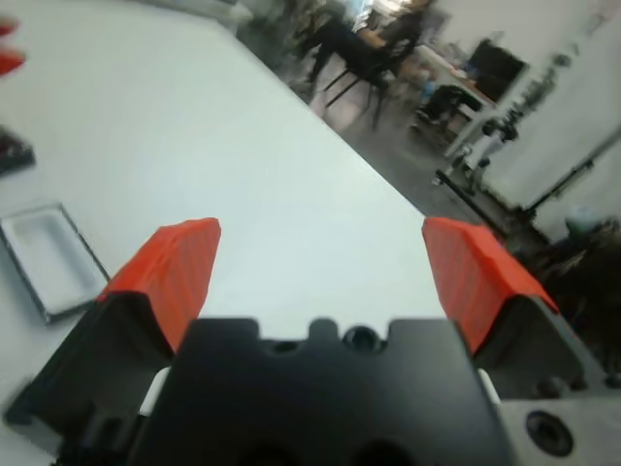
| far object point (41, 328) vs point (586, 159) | point (586, 159) |
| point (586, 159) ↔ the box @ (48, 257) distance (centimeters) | 307 |
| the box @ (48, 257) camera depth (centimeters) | 23 |
